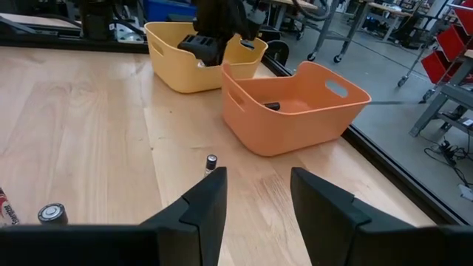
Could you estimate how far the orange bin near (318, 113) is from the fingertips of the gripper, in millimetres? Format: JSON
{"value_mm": 200}
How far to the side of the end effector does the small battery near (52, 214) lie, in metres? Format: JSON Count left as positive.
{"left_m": 0.132}
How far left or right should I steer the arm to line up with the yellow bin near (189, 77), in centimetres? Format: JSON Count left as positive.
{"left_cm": 8.9}
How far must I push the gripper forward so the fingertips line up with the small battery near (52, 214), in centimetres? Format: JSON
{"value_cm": 3.1}
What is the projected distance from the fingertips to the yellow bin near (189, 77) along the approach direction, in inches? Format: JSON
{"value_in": 11.7}
